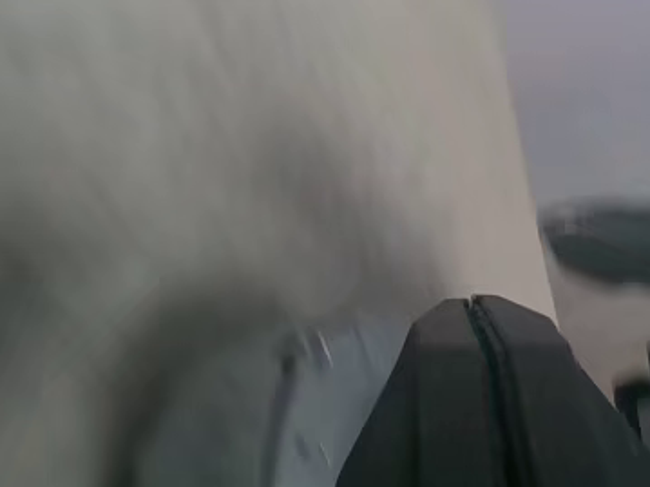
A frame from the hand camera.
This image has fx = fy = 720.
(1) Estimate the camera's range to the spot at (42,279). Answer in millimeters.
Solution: 112 mm
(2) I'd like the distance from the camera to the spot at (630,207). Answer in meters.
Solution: 0.191 m
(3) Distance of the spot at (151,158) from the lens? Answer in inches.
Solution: 5.8 in
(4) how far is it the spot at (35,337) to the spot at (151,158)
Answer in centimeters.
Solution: 5.0 cm
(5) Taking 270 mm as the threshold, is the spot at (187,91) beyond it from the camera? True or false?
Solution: false
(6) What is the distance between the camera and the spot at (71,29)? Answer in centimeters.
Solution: 13.4 cm
